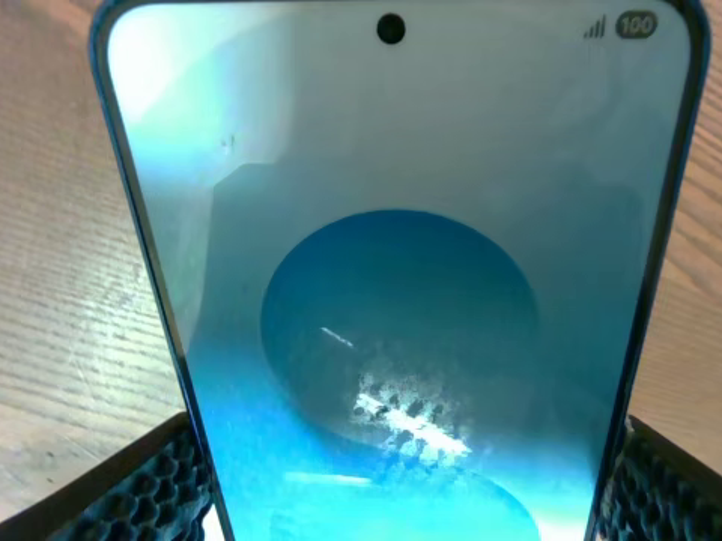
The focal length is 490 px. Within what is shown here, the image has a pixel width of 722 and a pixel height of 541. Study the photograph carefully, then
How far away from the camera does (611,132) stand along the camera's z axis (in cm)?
6.0

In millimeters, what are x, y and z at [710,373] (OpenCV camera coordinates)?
(246, 73, 319)

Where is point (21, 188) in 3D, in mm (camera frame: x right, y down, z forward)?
(-150, -36, 231)

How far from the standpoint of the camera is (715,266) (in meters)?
0.299

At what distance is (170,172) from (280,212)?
1.6 centimetres

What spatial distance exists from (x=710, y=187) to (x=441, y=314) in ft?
0.989

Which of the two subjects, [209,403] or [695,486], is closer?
[695,486]

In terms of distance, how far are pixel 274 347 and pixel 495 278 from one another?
0.037 m

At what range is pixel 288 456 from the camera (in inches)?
3.51

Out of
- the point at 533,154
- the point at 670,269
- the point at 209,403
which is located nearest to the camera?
the point at 533,154

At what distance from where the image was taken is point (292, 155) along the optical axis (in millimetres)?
67

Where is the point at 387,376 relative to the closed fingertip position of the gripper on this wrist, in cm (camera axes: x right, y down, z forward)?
(-0.4, -1.7, -1.5)

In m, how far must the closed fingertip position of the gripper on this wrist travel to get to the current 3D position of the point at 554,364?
0.035

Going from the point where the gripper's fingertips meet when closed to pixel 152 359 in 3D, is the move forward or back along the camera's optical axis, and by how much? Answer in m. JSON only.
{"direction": "forward", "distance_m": 0.164}

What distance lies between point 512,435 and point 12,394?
260 millimetres

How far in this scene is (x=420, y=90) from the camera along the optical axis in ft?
0.202

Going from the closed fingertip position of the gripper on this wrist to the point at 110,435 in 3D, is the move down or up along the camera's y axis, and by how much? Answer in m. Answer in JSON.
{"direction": "down", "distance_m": 0.051}

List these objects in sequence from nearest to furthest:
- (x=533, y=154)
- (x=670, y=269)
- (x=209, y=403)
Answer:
1. (x=533, y=154)
2. (x=209, y=403)
3. (x=670, y=269)

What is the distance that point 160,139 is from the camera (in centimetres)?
6.8

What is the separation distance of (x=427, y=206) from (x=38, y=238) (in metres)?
0.230

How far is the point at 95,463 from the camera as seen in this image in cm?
26.7

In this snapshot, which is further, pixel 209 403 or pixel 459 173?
pixel 209 403

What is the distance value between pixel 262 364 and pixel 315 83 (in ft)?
0.146

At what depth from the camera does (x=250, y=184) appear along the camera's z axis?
2.74 inches

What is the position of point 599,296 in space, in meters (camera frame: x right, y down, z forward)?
(0.036, 0.004, 0.070)

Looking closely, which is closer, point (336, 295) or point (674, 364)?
point (336, 295)

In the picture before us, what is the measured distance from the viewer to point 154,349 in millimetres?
258
